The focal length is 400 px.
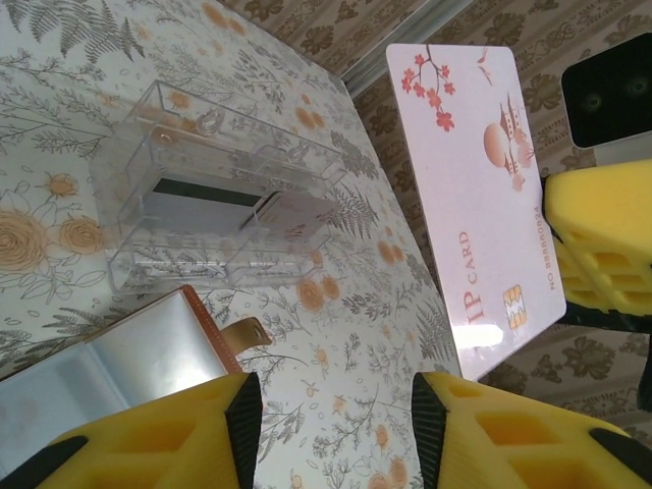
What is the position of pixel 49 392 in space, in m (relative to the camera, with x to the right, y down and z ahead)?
(-0.142, 0.075, 0.200)

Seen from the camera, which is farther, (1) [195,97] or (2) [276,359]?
(1) [195,97]

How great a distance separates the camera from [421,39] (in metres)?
0.795

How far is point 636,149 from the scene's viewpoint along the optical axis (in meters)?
0.178

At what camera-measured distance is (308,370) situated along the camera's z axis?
36.8cm

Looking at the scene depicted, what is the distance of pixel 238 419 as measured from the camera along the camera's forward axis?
0.076 m

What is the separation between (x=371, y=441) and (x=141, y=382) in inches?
9.63

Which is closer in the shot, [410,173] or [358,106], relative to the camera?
[410,173]

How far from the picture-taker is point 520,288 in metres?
0.112

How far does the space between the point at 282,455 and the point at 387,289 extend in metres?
0.295

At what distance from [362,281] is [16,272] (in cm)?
36.6

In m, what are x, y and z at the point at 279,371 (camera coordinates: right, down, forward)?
(-0.043, 0.109, 0.342)

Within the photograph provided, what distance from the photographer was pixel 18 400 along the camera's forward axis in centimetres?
19.0

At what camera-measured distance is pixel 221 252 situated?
13.88 inches

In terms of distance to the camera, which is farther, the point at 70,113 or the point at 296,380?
the point at 296,380

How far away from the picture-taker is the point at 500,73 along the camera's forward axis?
115 mm

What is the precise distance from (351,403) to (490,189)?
13.15 inches
